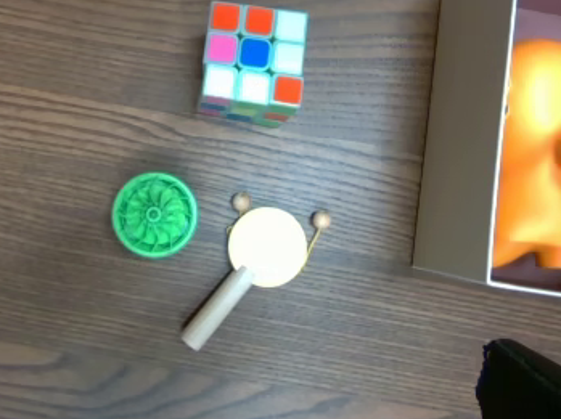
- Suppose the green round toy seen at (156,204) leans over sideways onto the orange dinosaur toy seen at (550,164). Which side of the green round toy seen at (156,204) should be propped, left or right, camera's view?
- Right.
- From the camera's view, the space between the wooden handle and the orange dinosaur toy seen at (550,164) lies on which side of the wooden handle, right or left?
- Right.
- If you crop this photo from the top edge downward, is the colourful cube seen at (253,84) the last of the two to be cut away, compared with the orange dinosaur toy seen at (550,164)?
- No.
